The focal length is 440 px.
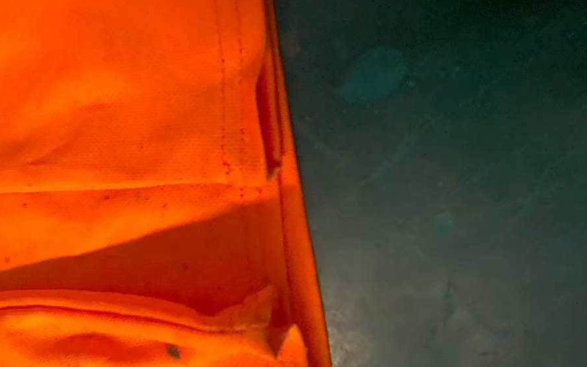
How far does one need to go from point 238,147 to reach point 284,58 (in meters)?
0.033

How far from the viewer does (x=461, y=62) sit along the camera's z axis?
0.509 feet

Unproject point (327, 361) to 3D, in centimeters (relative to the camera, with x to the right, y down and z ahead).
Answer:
(1.2, 6.6, 18.3)

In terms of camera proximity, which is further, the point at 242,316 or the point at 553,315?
the point at 553,315

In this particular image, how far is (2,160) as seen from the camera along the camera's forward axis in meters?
0.159

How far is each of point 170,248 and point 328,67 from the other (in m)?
0.086

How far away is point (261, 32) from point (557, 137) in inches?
3.66

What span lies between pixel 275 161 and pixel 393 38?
5.0 cm

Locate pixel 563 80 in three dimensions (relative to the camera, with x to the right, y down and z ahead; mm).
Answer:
(73, -27, 156)

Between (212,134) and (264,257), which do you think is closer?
(212,134)

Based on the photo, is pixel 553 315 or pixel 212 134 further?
pixel 553 315

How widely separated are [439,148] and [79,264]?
14.6cm

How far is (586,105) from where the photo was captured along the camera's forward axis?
0.517 feet

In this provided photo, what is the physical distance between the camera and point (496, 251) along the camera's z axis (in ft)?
0.559

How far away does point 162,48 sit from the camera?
0.146m

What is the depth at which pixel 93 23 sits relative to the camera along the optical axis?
14.3 cm

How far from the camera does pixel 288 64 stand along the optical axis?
0.513 feet

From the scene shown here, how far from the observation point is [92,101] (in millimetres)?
155

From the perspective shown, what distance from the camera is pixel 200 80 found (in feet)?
0.487

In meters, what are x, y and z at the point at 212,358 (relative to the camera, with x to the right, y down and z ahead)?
(-0.032, 0.064, 0.168)
